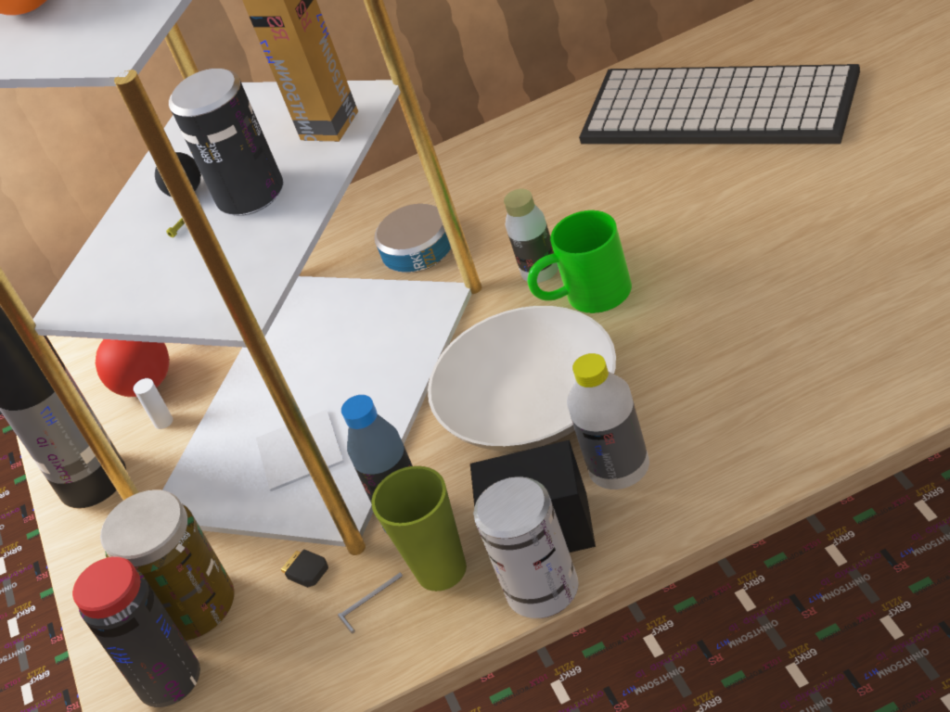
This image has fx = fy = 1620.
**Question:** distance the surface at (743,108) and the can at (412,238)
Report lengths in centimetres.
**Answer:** ~40cm

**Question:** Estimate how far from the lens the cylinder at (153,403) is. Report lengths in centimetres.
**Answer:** It's about 170cm away.

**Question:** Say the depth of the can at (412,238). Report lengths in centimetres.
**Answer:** 179cm, roughly.

